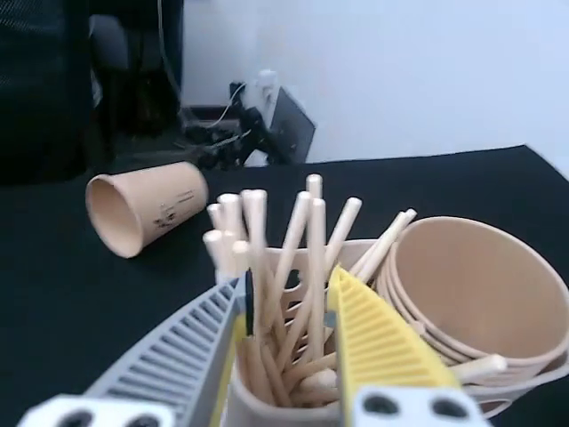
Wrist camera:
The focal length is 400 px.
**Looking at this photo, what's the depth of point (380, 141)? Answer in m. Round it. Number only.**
0.96

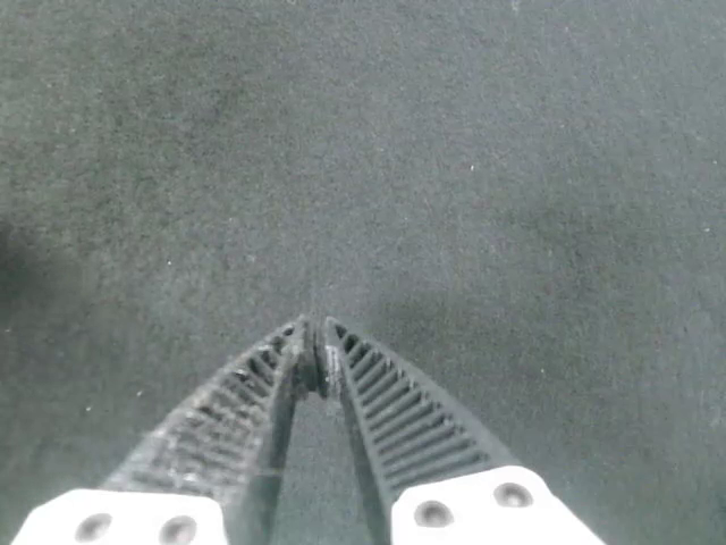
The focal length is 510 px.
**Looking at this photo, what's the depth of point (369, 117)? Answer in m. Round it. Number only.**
0.21

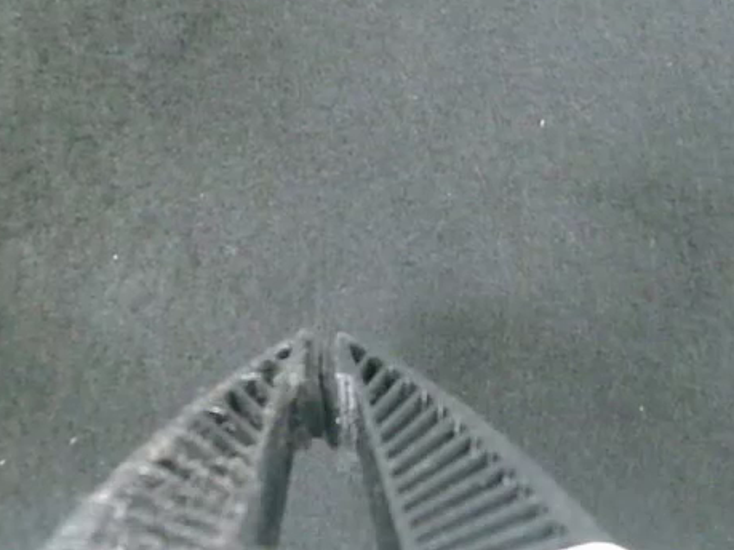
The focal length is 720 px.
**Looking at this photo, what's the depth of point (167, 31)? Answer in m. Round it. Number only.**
0.20

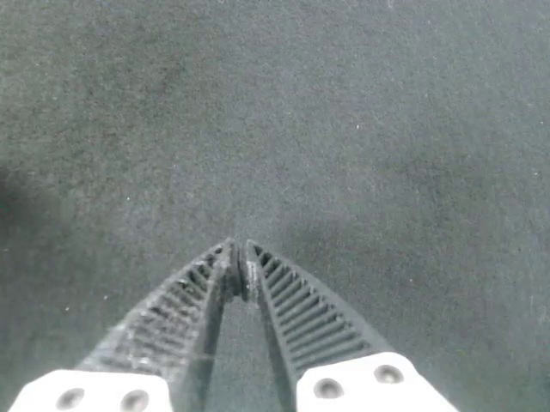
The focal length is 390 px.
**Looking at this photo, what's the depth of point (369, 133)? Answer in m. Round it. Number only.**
0.20

